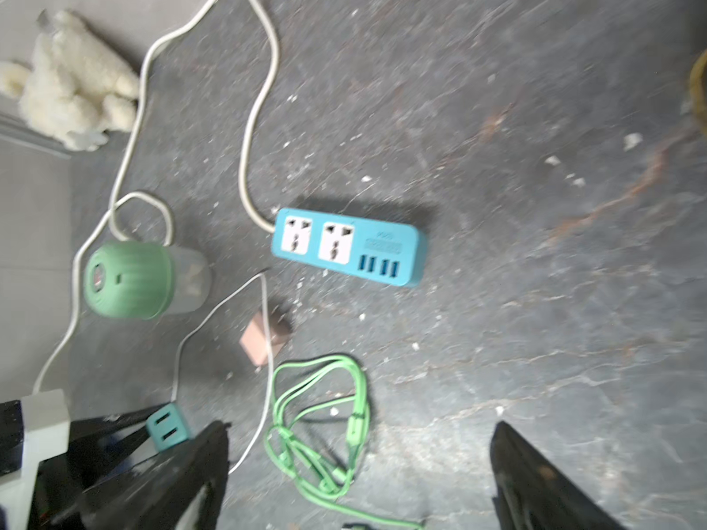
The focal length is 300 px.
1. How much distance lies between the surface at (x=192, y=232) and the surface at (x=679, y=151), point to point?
51.9 cm
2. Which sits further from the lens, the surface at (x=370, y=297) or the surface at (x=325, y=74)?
the surface at (x=325, y=74)
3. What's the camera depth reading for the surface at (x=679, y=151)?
19.0 cm
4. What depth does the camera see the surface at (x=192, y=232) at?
44.4 cm
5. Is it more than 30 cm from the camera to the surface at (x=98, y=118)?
yes
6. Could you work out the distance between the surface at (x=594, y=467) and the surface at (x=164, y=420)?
35.9 cm
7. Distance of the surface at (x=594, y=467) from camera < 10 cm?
no
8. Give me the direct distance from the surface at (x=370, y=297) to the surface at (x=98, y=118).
54.6 cm
